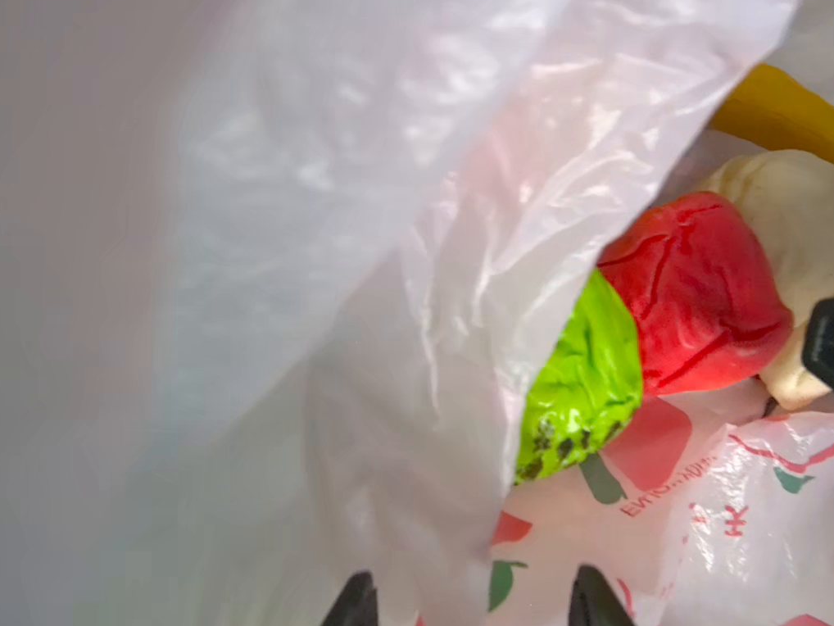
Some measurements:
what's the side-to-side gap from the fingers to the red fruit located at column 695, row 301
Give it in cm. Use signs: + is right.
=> 7.2
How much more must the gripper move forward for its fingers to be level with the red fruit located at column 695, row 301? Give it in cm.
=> 8.8
